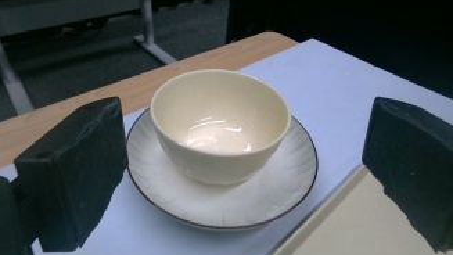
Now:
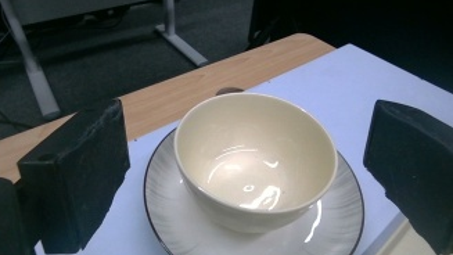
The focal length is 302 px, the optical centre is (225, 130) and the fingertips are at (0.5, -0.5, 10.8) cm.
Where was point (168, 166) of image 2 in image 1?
[146, 136]
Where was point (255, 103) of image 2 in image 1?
[221, 78]
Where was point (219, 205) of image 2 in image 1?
[191, 153]
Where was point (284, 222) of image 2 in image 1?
[249, 176]
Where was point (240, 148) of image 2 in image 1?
[211, 120]
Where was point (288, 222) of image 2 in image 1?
[252, 175]
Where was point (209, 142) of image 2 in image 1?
[183, 113]
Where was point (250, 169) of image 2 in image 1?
[219, 137]
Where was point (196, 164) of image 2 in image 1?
[172, 131]
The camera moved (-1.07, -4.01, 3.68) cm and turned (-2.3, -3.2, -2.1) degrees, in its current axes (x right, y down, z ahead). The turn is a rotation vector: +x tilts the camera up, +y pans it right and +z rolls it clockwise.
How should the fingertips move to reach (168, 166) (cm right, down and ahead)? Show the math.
Match in image 1: (146, 136)
Lens distortion: small
Without the rotation = (146, 136) rotated by (2.3, 3.2, 2.1) degrees = (164, 121)
Shift in y = 121 − 166 = -45 px
Pixels from centre = 121 − 130 = -9 px
Depth = (focal length × move down − pixels from centre × move ahead) ÷ shift = (302 × (-4.01) − (-9) × 3.68) ÷ (-45) = (-1211.02 − (-33.12)) ÷ (-45) = -1177.9 ÷ (-45) = 26.2 cm
Right of the camera = (x − centre x) × depth ÷ focal length = (168 − 225) × 26.2 ÷ 302 = -4.9 cm
Down from the camera = (y − centre y) × depth ÷ focal length = (166 − 130) × 26.2 ÷ 302 = 3.1 cm
From the fingertips = (right, down, depth) − fingertips = (-4.9, 3.1, 26.2) − (0.5, -0.5, 10.8) = (-5.4, 3.6, 15.4) cm
Between the fingers? no
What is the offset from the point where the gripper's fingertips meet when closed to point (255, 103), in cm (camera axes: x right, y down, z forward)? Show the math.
Match in image 1: (221, 78)
Lens distortion: small
Without the rotation = (221, 78) rotated by (2.3, 3.2, 2.1) degrees = (240, 66)
Shift in y = 66 − 103 = -37 px
Pixels from centre = 66 − 130 = -64 px
Depth = (focal length × move down − pixels from centre × move ahead) ÷ shift = (302 × (-4.01) − (-64) × 3.68) ÷ (-37) = (-1211.02 − (-235.52)) ÷ (-37) = -975.5 ÷ (-37) = 26.4 cm
Right of the camera = (x − centre x) × depth ÷ focal length = (255 − 225) × 26.4 ÷ 302 = 2.6 cm
Down from the camera = (y − centre y) × depth ÷ focal length = (103 − 130) × 26.4 ÷ 302 = -2.4 cm
From the fingertips = (right, down, depth) − fingertips = (2.6, -2.4, 26.4) − (0.5, -0.5, 10.8) = (2.1, -1.9, 15.6) cm
Between the fingers? no
